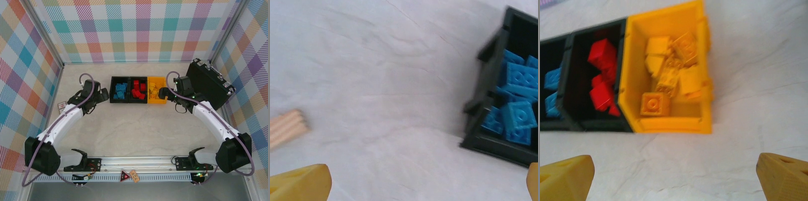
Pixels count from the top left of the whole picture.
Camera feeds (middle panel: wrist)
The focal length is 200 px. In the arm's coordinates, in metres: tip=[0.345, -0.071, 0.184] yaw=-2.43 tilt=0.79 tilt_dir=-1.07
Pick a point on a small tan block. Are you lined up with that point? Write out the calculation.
Small tan block: at (287, 127)
Going straight down, the gripper lands at: (400, 168)
Gap right in the image ≈ -0.132 m
Gap up in the image ≈ 0.046 m
Image right, in the arm's axes = (cos(yaw), sin(yaw)) = (cos(-2.43), sin(-2.43)) = (-0.757, -0.653)
Image up, in the arm's axes = (-sin(yaw), cos(yaw)) = (0.653, -0.757)
Move = gap right · image right + gap up · image up = -0.132 · (-0.757, -0.653) + 0.046 · (0.653, -0.757) = (0.130, 0.051) m
Target = tip + move = (0.345, -0.071) + (0.130, 0.051) = (0.475, -0.020) m
Length of the move = √(0.130² + 0.051²) = 0.140 m
Lined up (within 0.02 m)? 0.140 ≥ 0.02, so no
